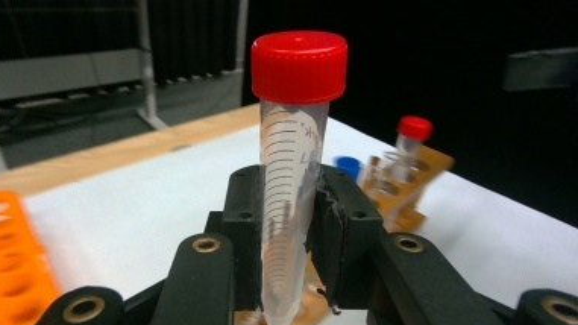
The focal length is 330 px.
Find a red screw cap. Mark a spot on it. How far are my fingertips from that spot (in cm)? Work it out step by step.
Where the fingertips would meet: pixel (284, 204), depth ≈ 11.4 cm
Red screw cap: pixel (299, 56), depth ≈ 6.4 cm
Forward = object depth - fingertip depth = 6.4 - 11.4 = -5.0 cm
Right of the fingertips ≈ -0.1 cm
Down from the fingertips ≈ -3.2 cm
Total distance = √(forward² + right² + down²) = √((-5.0)² + (-0.1)² + (-3.2)²) = 5.9 cm
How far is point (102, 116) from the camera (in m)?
1.85
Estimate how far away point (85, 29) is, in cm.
174.3
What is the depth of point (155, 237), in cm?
30.6
